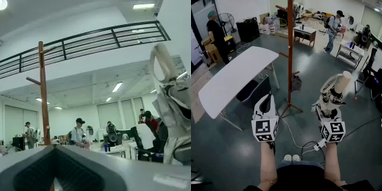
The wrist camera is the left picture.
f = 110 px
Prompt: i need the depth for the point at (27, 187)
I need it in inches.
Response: 2.2 inches

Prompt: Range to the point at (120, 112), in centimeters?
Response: 646.8 centimeters

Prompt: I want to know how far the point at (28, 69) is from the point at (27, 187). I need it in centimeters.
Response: 332.2 centimeters

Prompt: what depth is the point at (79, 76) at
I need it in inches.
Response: 110.5 inches

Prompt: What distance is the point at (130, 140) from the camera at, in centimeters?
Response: 540.1 centimeters

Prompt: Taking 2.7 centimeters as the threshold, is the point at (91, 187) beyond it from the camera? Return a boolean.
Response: true

